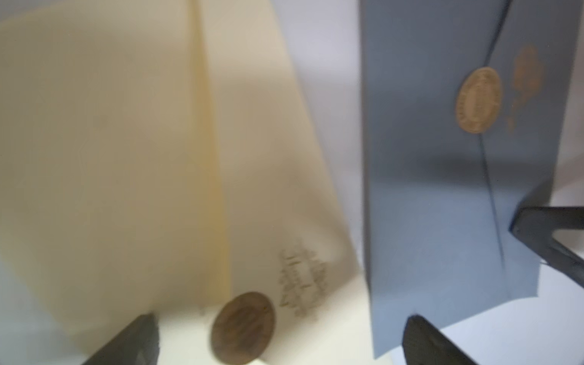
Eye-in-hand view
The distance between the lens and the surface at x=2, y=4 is 6.8 cm.
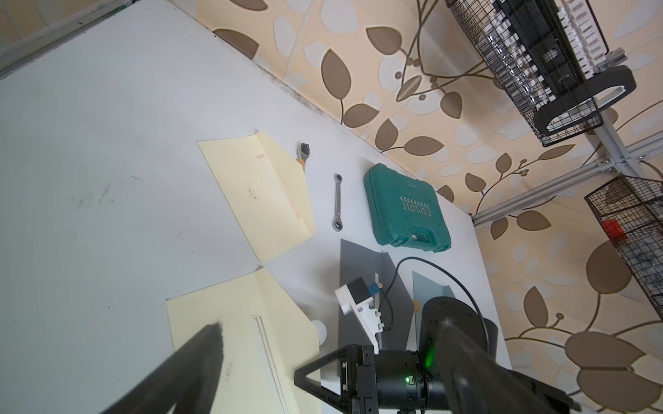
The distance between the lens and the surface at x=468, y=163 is 75.1 cm.
